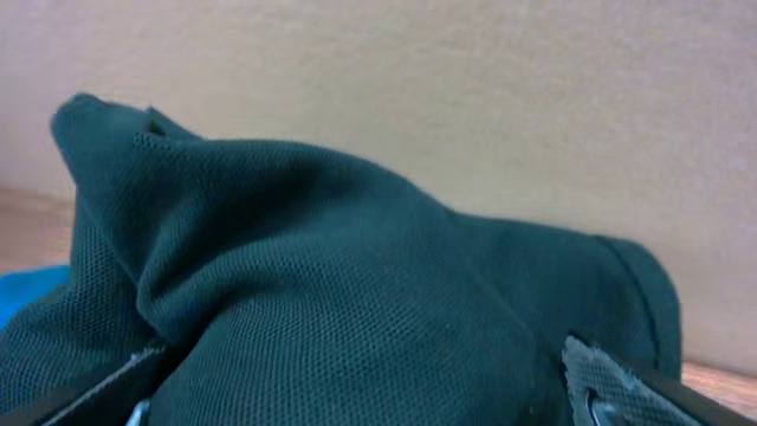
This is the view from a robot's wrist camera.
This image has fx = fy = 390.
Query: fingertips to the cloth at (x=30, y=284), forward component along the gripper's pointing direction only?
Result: around 5.9 centimeters
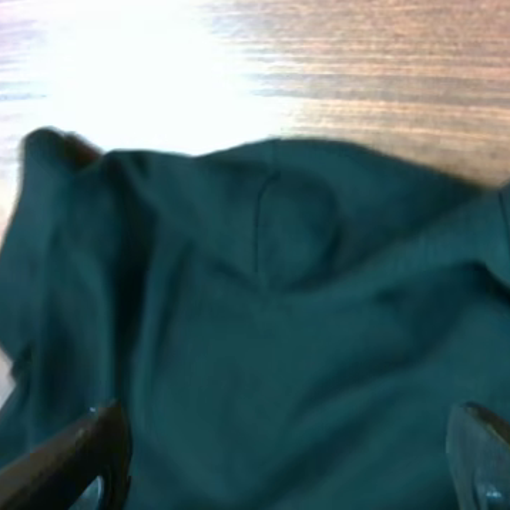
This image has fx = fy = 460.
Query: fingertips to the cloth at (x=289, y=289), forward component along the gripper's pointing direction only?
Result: around 15.9 centimeters
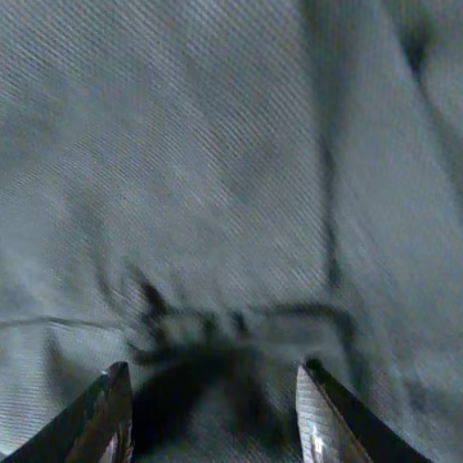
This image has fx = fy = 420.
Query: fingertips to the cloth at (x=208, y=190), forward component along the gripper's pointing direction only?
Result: around 1.9 centimeters
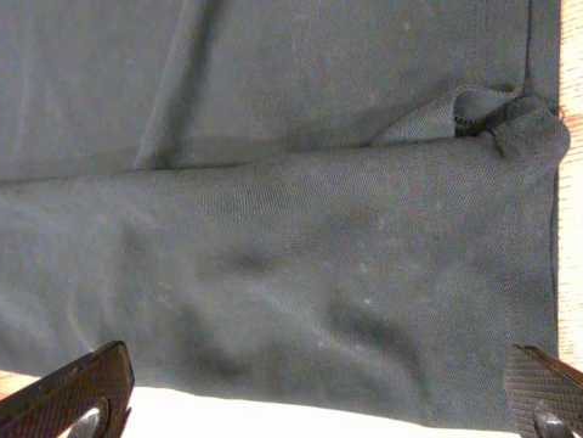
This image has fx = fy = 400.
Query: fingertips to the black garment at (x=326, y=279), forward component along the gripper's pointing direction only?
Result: around 9.6 centimeters
